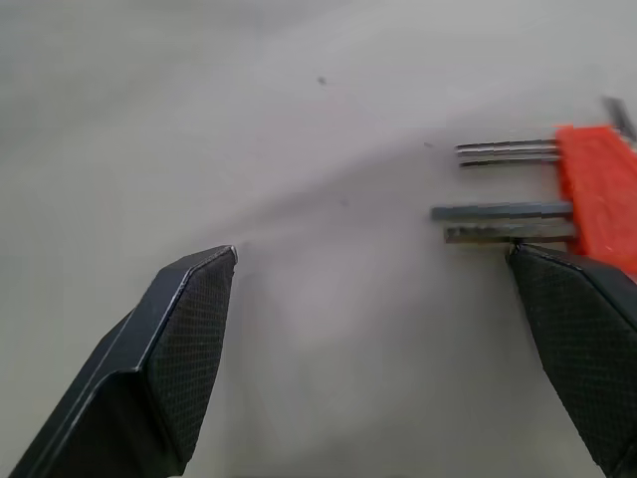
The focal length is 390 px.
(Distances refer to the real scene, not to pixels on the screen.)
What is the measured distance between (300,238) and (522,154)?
69mm

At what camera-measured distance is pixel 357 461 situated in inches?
3.37

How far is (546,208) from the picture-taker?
10.4cm

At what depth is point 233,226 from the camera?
0.380ft

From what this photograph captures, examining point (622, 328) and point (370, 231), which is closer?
point (622, 328)

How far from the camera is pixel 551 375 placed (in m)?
0.080

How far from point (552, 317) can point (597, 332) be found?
0.044 ft

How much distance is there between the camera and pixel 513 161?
0.114 m

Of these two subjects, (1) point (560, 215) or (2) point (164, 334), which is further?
(1) point (560, 215)

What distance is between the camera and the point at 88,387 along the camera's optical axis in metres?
0.054

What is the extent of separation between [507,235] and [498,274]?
0.011 m

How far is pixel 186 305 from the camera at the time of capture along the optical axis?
0.071m

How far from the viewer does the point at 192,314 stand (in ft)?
0.240

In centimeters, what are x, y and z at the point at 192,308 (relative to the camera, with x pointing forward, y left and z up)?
(7.3, 2.3, -1.3)

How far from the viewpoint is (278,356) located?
0.098m

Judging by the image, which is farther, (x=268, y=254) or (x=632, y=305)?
(x=268, y=254)

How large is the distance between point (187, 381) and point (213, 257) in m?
0.028

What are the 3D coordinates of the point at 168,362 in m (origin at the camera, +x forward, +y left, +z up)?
(0.063, 0.023, -0.020)

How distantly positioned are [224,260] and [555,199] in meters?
0.090

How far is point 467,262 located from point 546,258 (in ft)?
0.071

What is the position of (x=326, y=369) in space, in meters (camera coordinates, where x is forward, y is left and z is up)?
(0.095, -0.003, -0.032)
